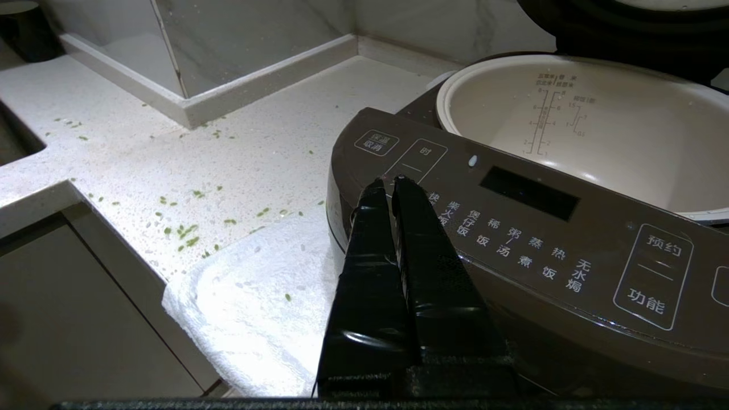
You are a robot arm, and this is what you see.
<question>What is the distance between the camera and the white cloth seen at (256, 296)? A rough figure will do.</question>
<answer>The depth is 0.35 meters.</answer>
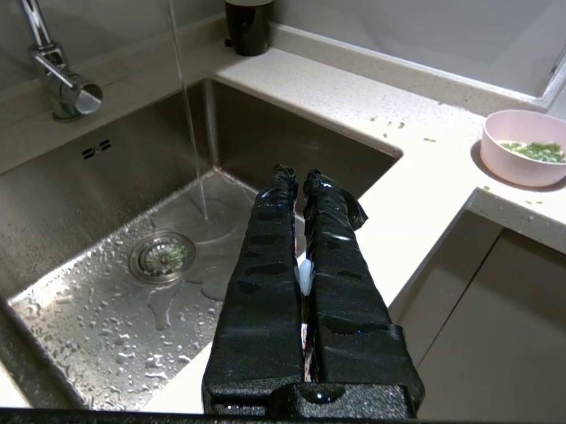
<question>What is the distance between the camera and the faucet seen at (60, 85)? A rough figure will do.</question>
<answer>The depth is 0.51 meters.</answer>
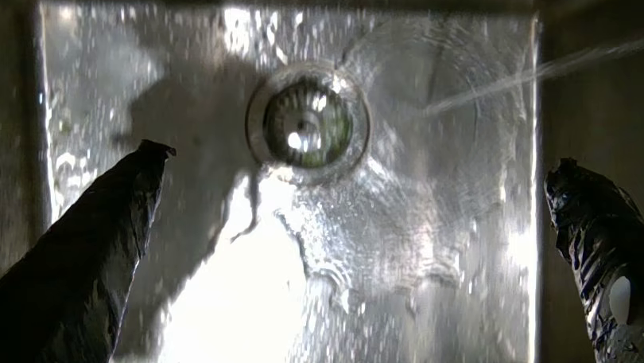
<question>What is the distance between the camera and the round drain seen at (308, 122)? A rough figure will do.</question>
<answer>The depth is 0.49 meters.</answer>
